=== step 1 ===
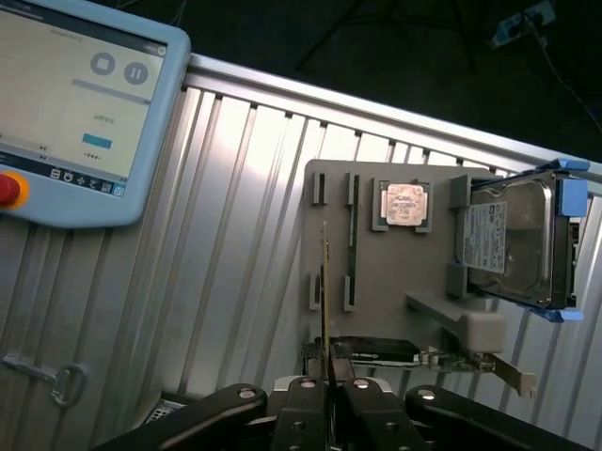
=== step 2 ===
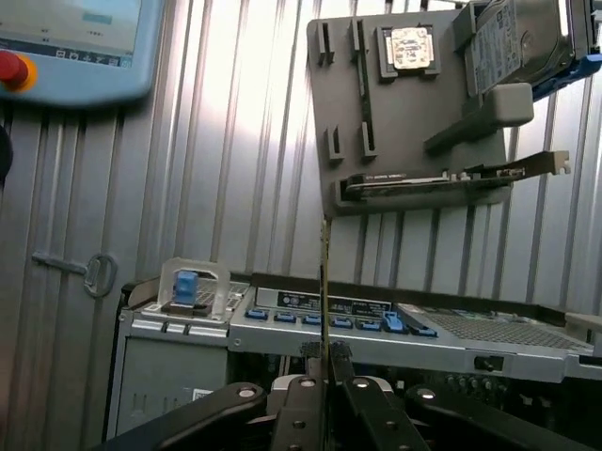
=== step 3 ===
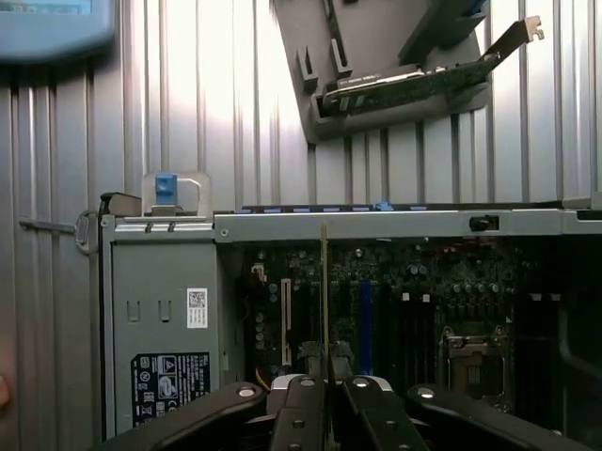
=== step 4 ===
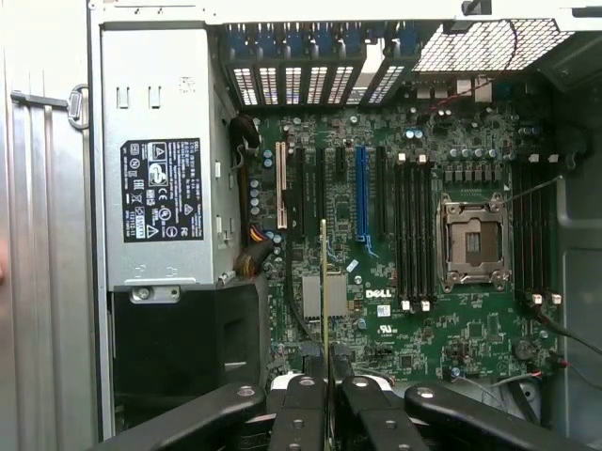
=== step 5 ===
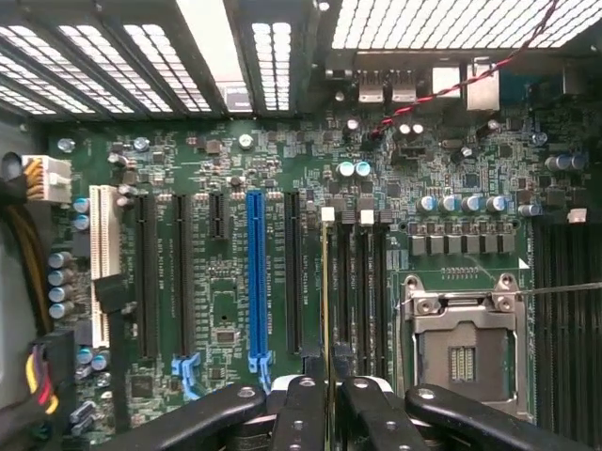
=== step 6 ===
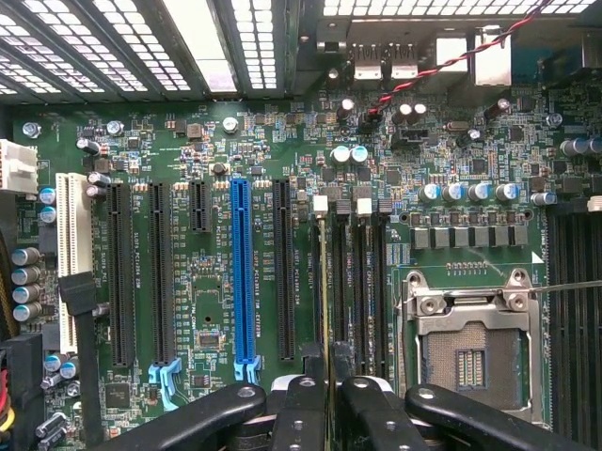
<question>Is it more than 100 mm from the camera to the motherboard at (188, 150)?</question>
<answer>yes</answer>
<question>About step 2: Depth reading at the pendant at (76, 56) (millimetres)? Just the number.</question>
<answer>366</answer>
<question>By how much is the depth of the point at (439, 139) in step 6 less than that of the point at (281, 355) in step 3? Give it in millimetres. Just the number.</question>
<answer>185</answer>
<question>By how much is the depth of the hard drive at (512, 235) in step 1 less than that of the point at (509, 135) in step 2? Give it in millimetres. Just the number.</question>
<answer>115</answer>
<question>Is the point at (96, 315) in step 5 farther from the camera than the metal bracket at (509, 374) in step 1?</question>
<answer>no</answer>
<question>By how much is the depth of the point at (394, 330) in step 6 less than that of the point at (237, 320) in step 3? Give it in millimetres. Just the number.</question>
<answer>137</answer>
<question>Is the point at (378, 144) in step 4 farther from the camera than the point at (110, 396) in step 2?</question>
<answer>yes</answer>
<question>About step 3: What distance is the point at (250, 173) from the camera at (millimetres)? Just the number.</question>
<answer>398</answer>
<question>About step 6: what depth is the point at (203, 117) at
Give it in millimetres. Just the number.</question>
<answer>189</answer>
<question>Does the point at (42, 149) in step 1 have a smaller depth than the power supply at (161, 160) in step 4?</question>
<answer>no</answer>
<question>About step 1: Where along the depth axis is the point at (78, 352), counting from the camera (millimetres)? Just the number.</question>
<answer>398</answer>
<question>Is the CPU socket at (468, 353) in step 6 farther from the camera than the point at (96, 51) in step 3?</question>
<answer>no</answer>
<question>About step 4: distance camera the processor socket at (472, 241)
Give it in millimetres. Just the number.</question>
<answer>382</answer>
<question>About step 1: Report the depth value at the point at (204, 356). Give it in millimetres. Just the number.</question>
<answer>404</answer>
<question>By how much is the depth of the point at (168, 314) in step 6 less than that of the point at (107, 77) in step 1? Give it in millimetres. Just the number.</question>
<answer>189</answer>
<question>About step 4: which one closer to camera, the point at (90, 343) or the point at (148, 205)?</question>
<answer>point at (148, 205)</answer>
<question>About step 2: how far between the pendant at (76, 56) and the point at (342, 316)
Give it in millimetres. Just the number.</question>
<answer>375</answer>
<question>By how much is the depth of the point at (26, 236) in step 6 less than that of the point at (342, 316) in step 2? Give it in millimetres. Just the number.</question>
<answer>199</answer>
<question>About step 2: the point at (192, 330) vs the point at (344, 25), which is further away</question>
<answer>point at (344, 25)</answer>
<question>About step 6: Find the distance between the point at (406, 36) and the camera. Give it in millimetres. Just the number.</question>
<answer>169</answer>
